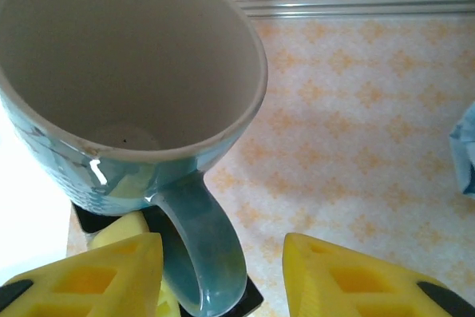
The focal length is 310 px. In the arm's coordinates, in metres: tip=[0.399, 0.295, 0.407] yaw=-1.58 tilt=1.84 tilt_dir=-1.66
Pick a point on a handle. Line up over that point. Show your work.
Handle: at (206, 275)
Spot straight below the gripper: (227, 248)
Error right in the image ≈ -0.007 m
Error up in the image ≈ 0.005 m, after correcting for the viewing angle (in raw pixels, the point is below the landing spot)
Image right, in the arm's axes = (cos(yaw), sin(yaw)) = (cos(-1.58), sin(-1.58)) = (-0.009, -1.000)
Image up, in the arm's axes = (-sin(yaw), cos(yaw)) = (1.000, -0.009)
Move = error right * image right + error up * image up = -0.007 * (-0.009, -1.000) + 0.005 * (1.000, -0.009) = (0.005, 0.007) m
Goal = tip + move = (0.399, 0.295) + (0.005, 0.007) = (0.404, 0.302) m
Distance to move = sqrt(0.005^2 + 0.007^2) = 0.009 m
Lined up before moving (within 0.02 m)? 0.009 < 0.02, so yes
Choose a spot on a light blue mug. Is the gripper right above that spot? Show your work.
Light blue mug: at (128, 69)
Spot straight below the gripper: (227, 248)
Error right in the image ≈ 0.057 m, after correcting for the viewing angle (in raw pixels, the point is left of the landing spot)
Error up in the image ≈ -0.040 m, after correcting for the viewing angle (in raw pixels, the point is above the landing spot)
Image right, in the arm's axes = (cos(yaw), sin(yaw)) = (cos(-1.58), sin(-1.58)) = (-0.009, -1.000)
Image up, in the arm's axes = (-sin(yaw), cos(yaw)) = (1.000, -0.009)
Move = error right * image right + error up * image up = 0.057 * (-0.009, -1.000) + (-0.040) * (1.000, -0.009) = (-0.041, -0.057) m
Goal = tip + move = (0.399, 0.295) + (-0.041, -0.057) = (0.358, 0.238) m
Distance to move = sqrt((-0.041)^2 + (-0.057)^2) = 0.070 m
Lined up (within 0.02 m)? 0.070 >= 0.02, so no
